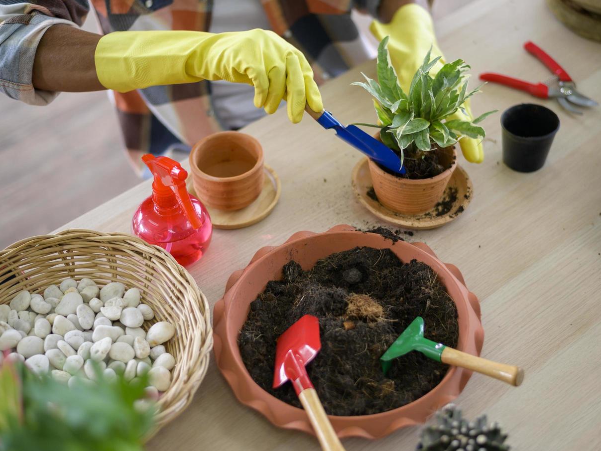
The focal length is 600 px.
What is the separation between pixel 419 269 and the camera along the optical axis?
0.88 meters

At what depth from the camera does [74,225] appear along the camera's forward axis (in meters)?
1.06

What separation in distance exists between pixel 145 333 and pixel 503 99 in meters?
0.84

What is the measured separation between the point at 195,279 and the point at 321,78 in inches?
28.8

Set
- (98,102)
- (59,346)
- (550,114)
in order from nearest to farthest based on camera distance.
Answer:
(59,346) → (550,114) → (98,102)

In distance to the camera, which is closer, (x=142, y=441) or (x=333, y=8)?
(x=142, y=441)

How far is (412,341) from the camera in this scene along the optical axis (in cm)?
80

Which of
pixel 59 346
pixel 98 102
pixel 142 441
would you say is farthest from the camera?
pixel 98 102

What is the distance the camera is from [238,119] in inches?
58.4

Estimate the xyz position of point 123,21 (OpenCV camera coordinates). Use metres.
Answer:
(-0.37, -0.42, 1.28)

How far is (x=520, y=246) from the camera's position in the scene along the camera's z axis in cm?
99

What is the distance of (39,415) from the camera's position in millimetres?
503

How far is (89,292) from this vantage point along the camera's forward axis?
34.9 inches

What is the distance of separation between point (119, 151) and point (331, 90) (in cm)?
118

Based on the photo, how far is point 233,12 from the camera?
4.46ft

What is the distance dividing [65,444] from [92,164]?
5.84ft

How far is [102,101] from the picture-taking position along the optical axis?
2.38 m

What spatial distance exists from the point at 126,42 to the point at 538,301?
0.80m

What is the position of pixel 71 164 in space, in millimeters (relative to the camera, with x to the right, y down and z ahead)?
(-798, -212, 2150)

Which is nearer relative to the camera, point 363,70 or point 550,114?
point 550,114

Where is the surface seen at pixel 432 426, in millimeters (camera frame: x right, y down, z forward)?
(145, 220, 657)

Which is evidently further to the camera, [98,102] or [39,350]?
[98,102]

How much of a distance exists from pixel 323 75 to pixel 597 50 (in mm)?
638
